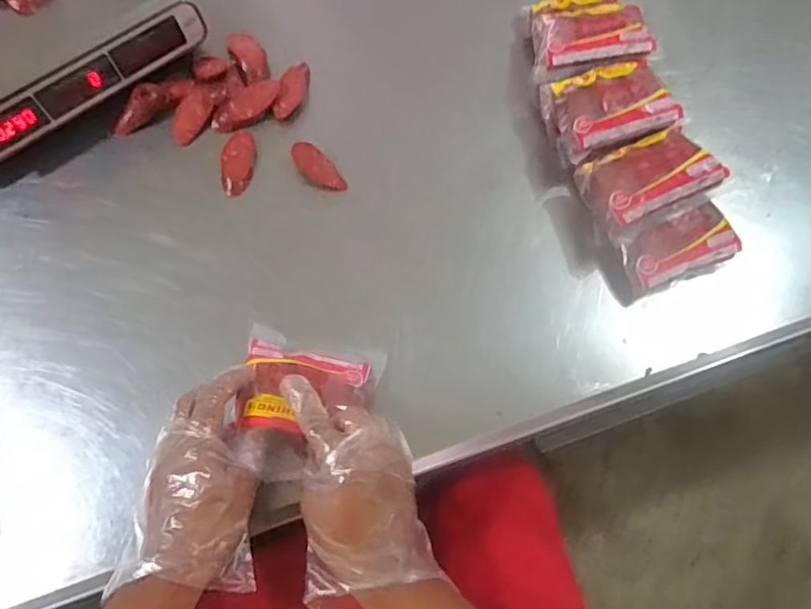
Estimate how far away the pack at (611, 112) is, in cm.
69.7
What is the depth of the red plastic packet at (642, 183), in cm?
64.5
